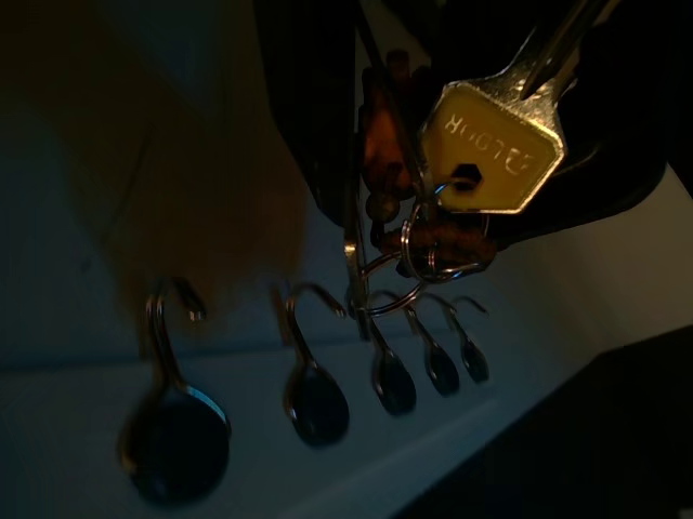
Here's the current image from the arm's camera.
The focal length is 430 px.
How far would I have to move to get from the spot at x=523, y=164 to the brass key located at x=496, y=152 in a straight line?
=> 0.5 centimetres
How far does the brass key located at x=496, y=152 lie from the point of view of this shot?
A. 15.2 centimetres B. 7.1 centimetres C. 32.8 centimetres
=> B
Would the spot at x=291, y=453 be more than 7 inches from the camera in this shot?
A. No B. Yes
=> A
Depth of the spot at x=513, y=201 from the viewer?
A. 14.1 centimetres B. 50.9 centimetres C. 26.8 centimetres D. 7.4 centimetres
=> D
